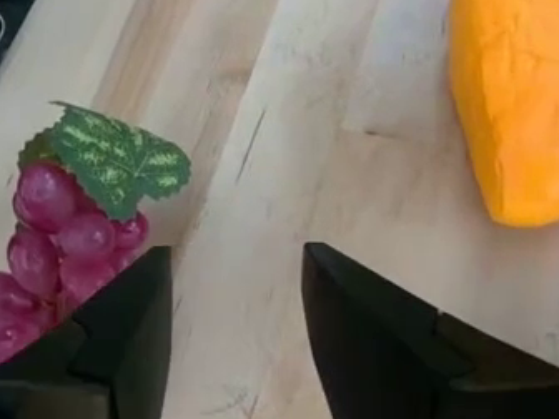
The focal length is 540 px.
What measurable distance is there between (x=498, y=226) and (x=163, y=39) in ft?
0.567

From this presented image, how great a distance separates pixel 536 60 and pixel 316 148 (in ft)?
0.278

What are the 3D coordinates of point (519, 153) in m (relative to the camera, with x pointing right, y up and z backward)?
(0.073, 0.018, -0.179)

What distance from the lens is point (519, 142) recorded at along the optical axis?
179 mm

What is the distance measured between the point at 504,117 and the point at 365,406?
0.129 m

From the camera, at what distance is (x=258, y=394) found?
199 mm

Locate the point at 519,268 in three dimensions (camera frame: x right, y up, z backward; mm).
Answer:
(83, -20, -204)

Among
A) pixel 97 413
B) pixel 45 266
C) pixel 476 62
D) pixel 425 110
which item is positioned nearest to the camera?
pixel 97 413

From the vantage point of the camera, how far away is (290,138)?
0.234m

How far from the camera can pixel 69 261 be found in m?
0.170

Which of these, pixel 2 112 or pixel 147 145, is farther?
pixel 2 112

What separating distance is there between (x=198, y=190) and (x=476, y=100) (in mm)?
112

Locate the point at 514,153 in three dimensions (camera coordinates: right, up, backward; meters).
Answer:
(0.072, 0.018, -0.179)

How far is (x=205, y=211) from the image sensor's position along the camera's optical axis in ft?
0.747

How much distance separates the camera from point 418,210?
0.709 feet

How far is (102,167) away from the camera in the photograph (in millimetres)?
172

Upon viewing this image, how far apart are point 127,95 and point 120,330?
0.679ft

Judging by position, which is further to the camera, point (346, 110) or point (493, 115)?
point (346, 110)

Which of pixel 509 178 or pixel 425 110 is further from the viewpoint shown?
pixel 425 110

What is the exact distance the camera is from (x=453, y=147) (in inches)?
8.79

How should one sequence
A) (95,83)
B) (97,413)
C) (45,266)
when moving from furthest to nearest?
1. (95,83)
2. (45,266)
3. (97,413)

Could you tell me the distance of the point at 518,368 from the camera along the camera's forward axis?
6.6cm

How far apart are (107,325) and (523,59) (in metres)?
0.162
